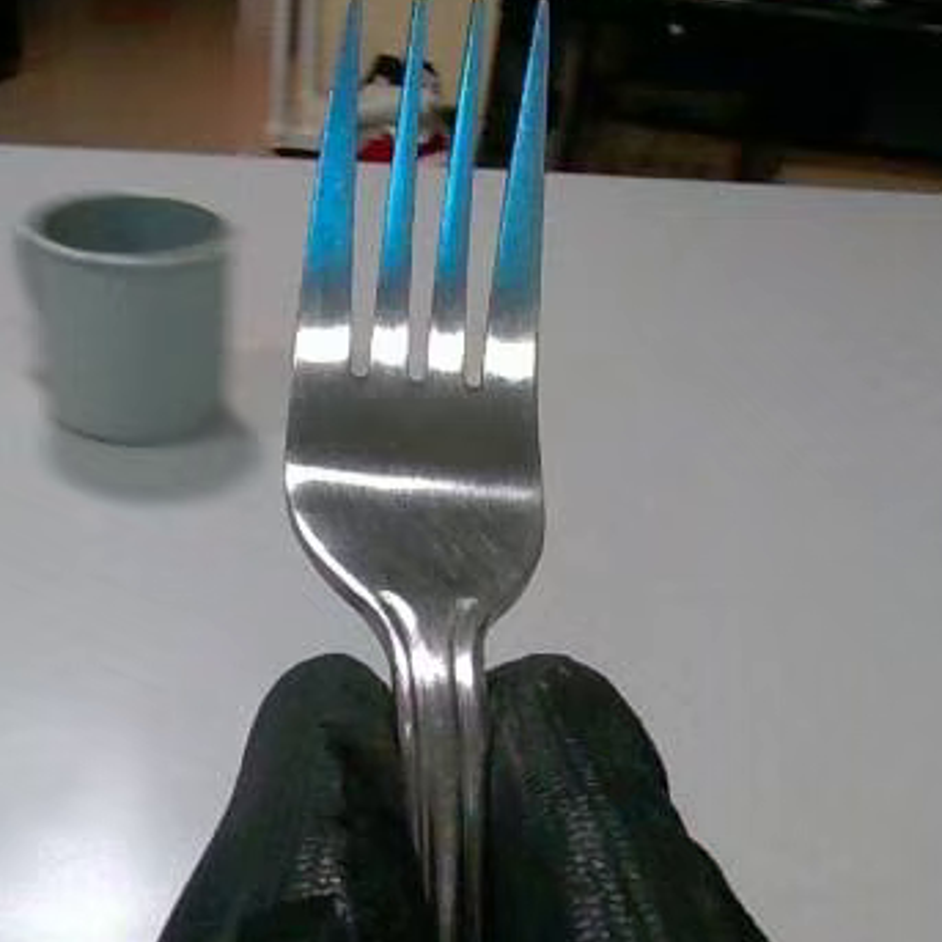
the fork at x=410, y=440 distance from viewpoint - 11.7 cm
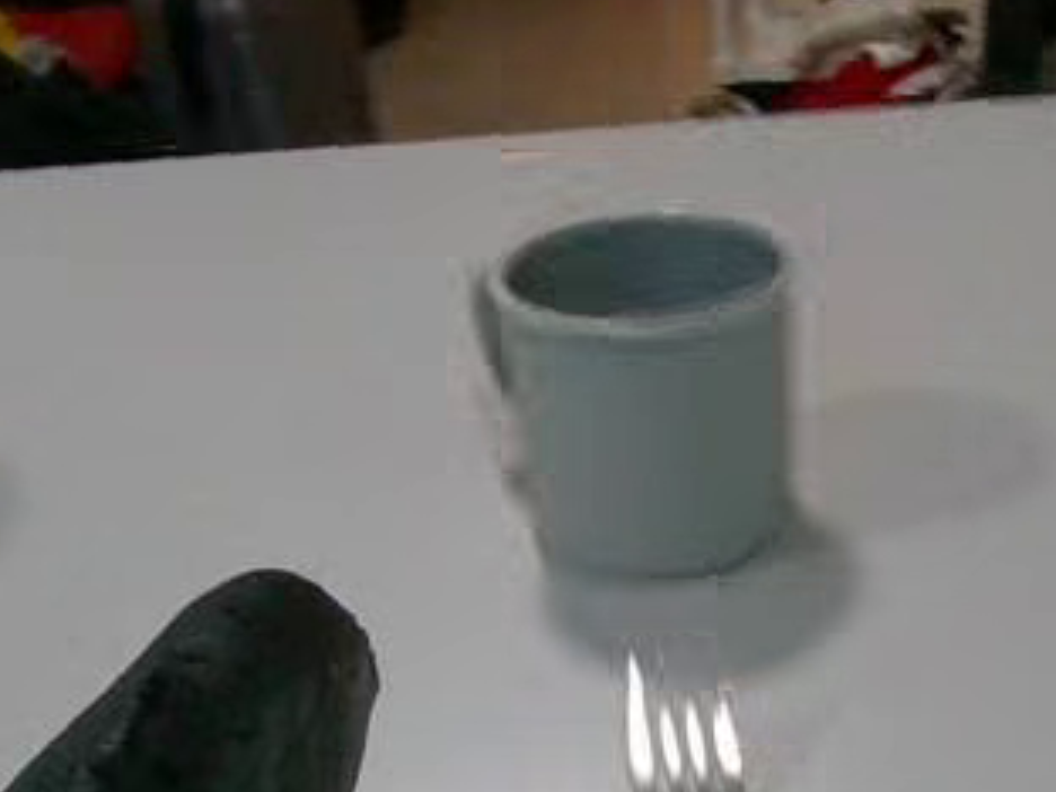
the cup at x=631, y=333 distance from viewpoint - 32.8 cm
